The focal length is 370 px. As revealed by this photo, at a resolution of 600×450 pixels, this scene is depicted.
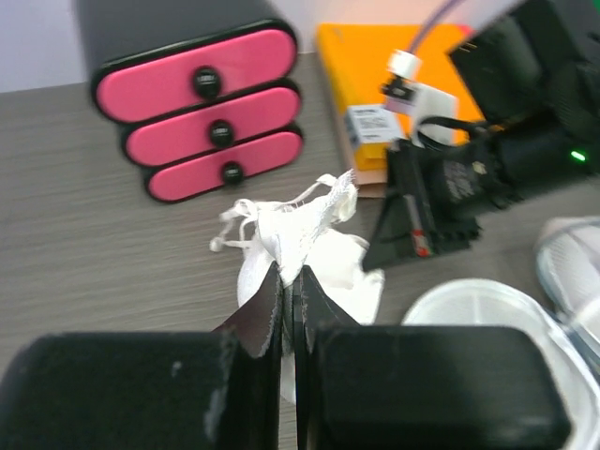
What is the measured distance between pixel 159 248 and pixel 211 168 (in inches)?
4.19

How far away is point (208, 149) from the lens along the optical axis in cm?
39.4

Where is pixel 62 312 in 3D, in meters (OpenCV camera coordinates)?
(-0.241, 0.087, 0.368)

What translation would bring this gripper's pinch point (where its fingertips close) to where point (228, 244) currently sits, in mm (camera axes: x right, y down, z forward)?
(-77, 1, 256)

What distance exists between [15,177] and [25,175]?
0.014 m

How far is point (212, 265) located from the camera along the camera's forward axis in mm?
393

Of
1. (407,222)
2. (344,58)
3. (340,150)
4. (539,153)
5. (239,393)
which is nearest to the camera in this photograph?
(239,393)

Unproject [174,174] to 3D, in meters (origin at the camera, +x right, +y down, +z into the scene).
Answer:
(-0.138, -0.057, 0.401)

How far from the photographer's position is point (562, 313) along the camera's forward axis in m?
0.320

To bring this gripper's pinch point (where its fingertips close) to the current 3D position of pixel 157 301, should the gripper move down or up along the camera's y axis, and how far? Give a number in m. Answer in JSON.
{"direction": "down", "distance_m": 0.057}

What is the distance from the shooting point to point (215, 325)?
0.354 m

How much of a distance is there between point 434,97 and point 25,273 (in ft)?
1.473

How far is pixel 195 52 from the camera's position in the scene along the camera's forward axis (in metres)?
0.310

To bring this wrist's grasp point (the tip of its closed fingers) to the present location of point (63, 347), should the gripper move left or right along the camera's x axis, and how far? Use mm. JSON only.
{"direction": "left", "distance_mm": 18}

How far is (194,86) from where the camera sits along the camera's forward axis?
323 millimetres

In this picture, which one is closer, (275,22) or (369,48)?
(275,22)

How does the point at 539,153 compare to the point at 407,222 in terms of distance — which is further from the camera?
the point at 407,222

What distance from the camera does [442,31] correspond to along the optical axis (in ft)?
1.953

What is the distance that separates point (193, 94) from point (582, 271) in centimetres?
38.2

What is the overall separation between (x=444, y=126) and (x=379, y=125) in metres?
0.147

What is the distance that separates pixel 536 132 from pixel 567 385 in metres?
0.214

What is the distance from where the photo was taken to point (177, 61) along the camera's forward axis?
0.309m

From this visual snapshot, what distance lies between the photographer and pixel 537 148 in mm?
220

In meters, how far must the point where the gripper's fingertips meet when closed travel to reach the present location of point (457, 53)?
0.174

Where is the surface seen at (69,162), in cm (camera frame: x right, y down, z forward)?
(-31.0, -8.6, 48.9)

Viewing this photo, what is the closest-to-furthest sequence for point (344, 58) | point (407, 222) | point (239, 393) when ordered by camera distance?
1. point (239, 393)
2. point (407, 222)
3. point (344, 58)
